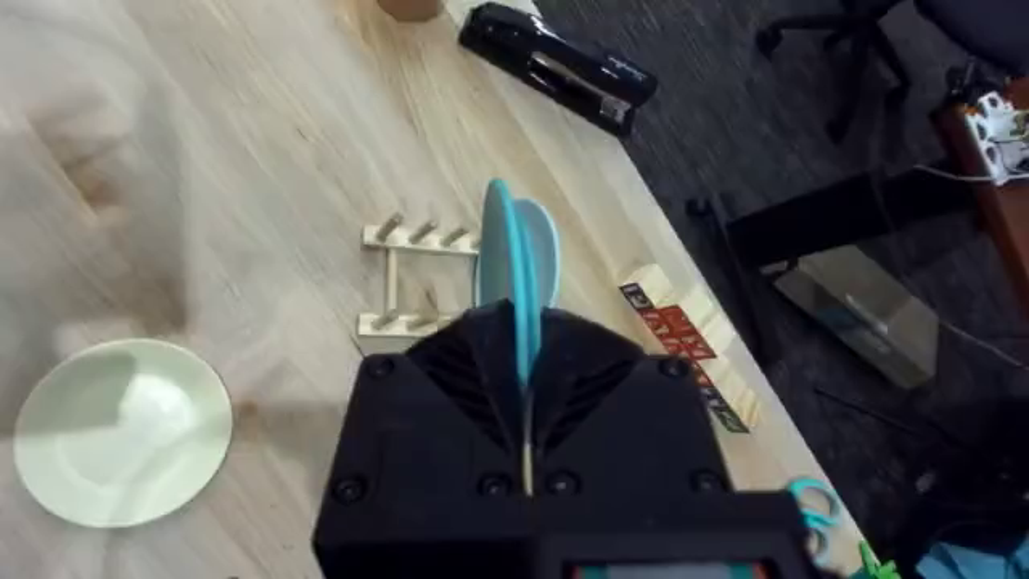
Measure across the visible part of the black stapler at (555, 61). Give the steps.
True span ≈ 5.3 cm
Edges: (540, 90), (568, 40)
Span in the image = sqrt((568 - 540)^2 + (90 - 40)^2) = 57 px
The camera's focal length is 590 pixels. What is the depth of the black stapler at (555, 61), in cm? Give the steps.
Distance = focal length * true span / span in the image = 590 * 5.3 / 57 = 54.9 cm
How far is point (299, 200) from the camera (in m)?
0.441
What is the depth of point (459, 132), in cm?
50.6
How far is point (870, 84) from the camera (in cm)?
222.5
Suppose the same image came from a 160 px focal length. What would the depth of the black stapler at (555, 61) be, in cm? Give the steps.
Distance = focal length * true span / span in the image = 160 * 5.3 / 57 = 14.9 cm
